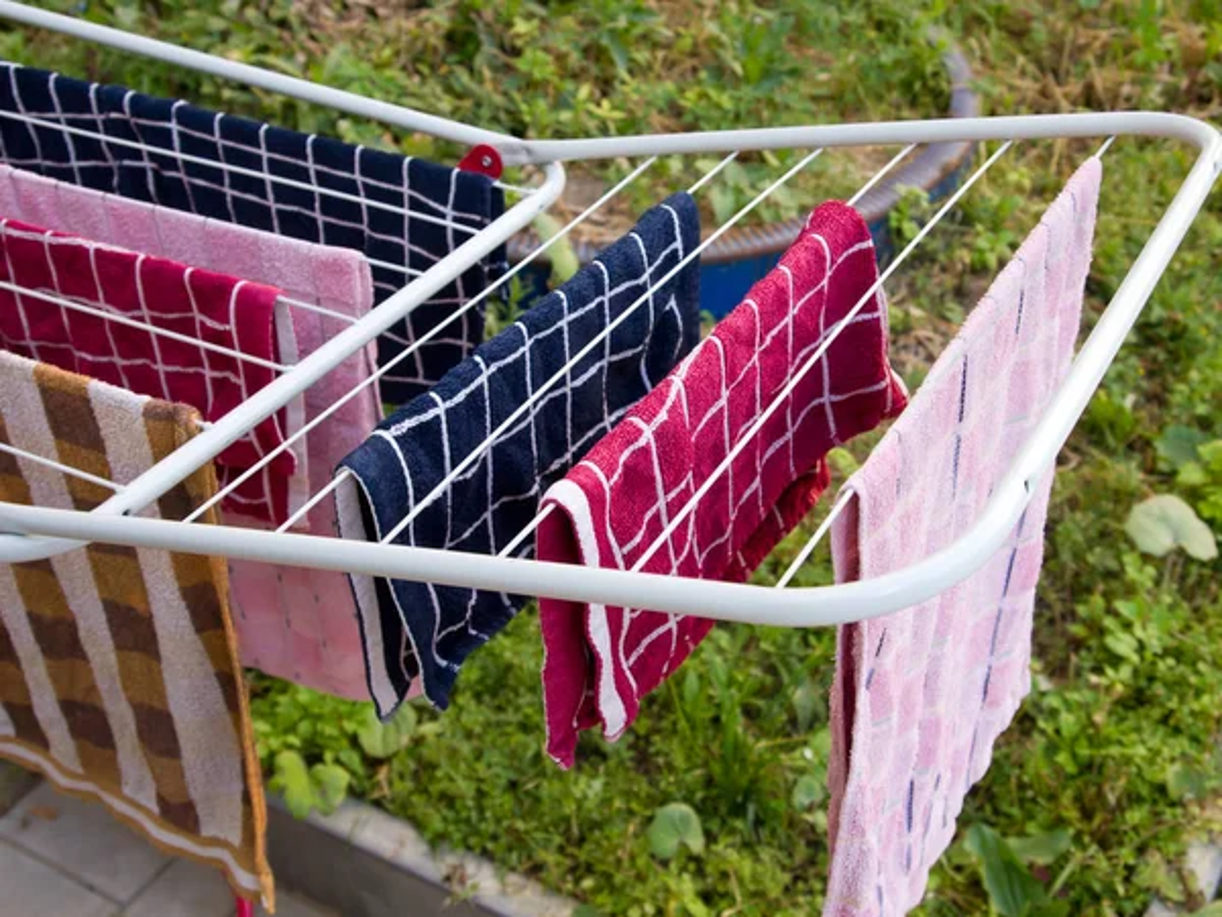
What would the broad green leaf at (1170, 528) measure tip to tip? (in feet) 0.4 ft, roughly.
